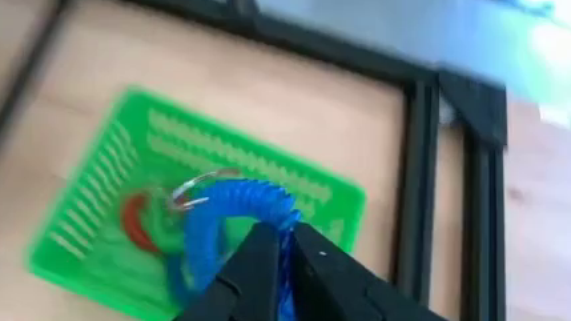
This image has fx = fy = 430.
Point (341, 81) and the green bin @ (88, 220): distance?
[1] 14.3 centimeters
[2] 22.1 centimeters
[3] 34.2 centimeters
2

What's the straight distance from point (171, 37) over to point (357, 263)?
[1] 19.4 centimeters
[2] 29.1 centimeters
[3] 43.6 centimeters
2

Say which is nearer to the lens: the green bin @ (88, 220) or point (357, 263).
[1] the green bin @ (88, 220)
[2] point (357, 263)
2

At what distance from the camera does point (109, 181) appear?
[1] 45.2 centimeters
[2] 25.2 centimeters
2

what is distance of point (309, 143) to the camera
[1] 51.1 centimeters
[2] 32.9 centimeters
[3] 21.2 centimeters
2

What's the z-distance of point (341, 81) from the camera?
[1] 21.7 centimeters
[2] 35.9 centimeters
2

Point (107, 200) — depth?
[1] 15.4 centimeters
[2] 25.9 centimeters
2

